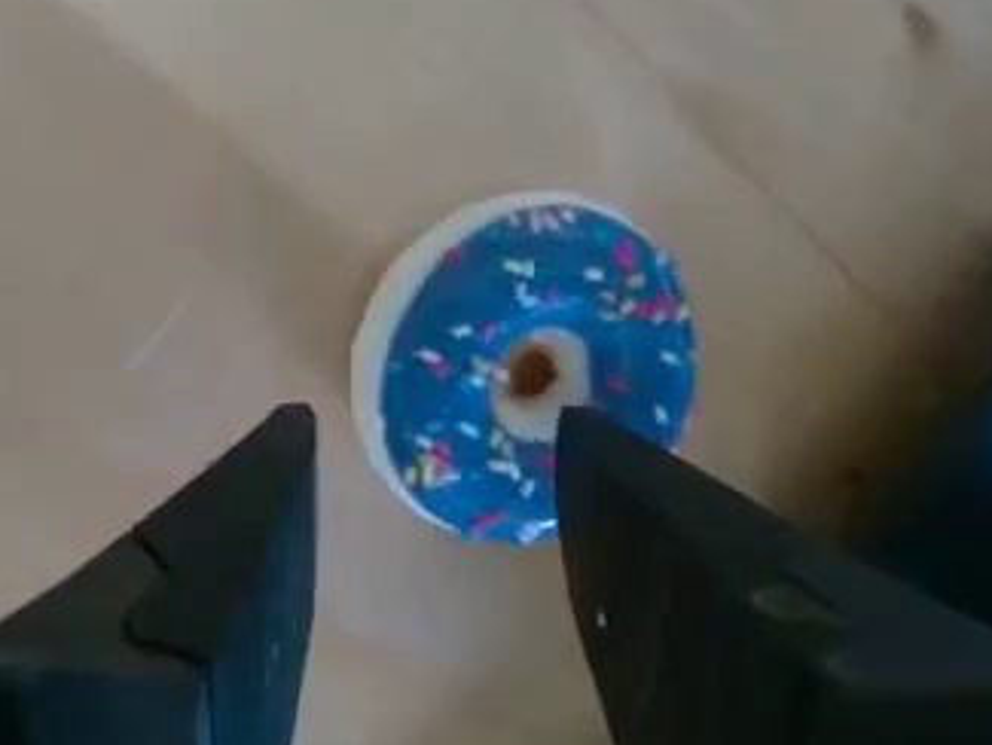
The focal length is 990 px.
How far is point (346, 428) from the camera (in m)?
0.15
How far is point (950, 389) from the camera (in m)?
0.18
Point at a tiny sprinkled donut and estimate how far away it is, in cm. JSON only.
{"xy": [529, 325], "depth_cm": 12.9}
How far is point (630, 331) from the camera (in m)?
0.13
